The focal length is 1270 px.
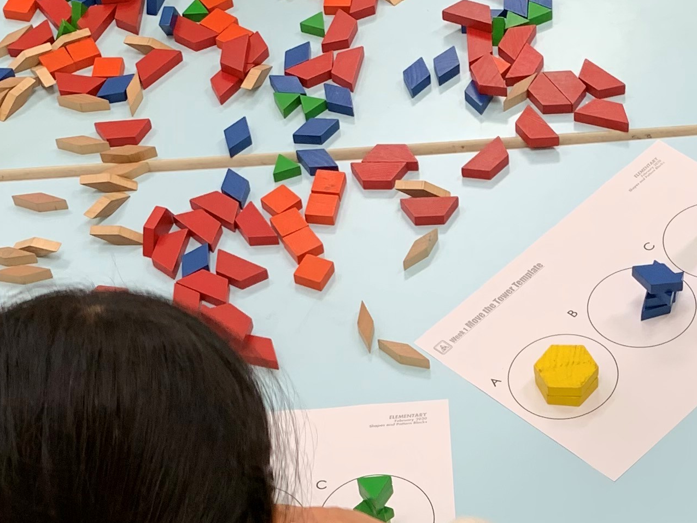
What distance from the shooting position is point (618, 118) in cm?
125

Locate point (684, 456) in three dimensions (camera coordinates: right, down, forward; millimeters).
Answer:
(271, 157, 1024)

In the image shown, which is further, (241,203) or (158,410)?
(241,203)

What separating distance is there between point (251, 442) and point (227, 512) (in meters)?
0.05

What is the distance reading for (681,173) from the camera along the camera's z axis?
3.98ft

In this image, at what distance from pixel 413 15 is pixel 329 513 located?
24.9 inches

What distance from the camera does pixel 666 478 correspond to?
3.33 feet

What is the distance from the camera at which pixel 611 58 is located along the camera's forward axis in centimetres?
132

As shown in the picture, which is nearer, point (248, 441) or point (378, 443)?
point (248, 441)

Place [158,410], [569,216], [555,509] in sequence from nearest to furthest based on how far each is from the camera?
[158,410] < [555,509] < [569,216]

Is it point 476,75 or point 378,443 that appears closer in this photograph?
point 378,443

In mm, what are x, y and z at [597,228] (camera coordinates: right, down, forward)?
(235, -30, 1184)

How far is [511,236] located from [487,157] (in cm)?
9

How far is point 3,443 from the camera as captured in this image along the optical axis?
29.5 inches

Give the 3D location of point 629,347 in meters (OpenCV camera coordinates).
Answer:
(0.24, 0.07, 1.09)

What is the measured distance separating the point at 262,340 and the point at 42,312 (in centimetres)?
37

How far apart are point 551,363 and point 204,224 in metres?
0.37

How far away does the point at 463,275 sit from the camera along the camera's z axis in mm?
1169

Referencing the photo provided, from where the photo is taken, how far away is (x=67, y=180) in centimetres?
131

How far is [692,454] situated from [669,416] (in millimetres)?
37

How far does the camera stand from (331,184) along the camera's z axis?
1240 mm

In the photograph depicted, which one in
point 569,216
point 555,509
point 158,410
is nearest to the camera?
point 158,410

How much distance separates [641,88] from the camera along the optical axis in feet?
4.24
